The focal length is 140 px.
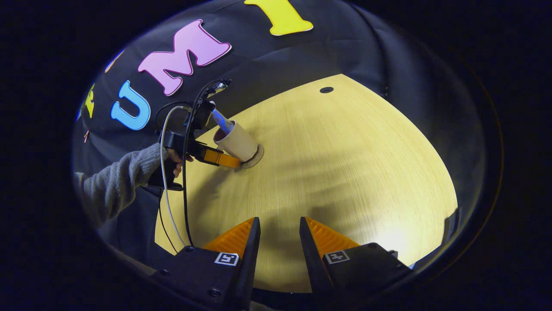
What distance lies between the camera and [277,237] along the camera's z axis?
212mm

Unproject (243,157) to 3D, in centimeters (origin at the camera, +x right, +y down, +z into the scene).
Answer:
(-8.3, -0.6, 34.5)

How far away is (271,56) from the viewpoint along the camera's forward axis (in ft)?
1.233

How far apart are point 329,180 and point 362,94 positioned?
0.322 metres

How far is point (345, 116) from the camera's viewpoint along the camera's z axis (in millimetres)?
302

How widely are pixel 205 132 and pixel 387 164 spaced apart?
0.825 m

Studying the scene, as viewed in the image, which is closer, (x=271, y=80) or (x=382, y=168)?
(x=382, y=168)

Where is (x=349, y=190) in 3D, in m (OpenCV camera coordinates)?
(0.122, 0.059, 0.203)

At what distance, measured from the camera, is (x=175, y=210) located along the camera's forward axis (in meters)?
0.428

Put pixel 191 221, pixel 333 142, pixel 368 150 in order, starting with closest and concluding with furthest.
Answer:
pixel 368 150 → pixel 333 142 → pixel 191 221

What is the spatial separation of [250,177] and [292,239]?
0.650ft

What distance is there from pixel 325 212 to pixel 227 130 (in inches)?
11.07

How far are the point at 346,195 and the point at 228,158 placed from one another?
26.6 cm

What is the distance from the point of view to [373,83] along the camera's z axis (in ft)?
1.484

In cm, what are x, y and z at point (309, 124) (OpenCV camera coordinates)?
(8.9, -10.4, 35.0)

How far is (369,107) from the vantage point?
27.7 centimetres

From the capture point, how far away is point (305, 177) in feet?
0.872

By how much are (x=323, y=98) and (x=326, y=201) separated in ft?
1.174

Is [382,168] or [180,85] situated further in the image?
[180,85]

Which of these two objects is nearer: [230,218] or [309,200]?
[309,200]

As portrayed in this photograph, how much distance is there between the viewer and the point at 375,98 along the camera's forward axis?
280 mm

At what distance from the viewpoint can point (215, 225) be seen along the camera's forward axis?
0.296 m

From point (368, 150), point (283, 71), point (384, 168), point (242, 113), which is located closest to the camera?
point (384, 168)
